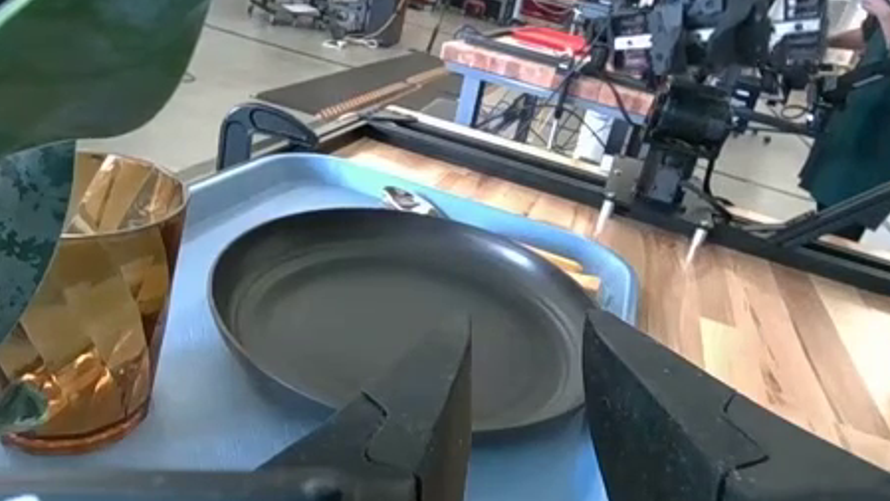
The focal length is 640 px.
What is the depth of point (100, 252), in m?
0.241
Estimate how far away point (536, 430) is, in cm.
35.8
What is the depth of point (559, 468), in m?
0.340
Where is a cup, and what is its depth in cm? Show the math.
Position in the image: (78, 351)
Edge pixels: (37, 451), (162, 171)
Size in the image = √((162 − 37)² + (451 − 171)²) = 307 px
Actual size ≈ 13.0 cm
Depth = focal length × actual size ÷ size in the image = 640 × 13.0 ÷ 307 = 27.1 cm
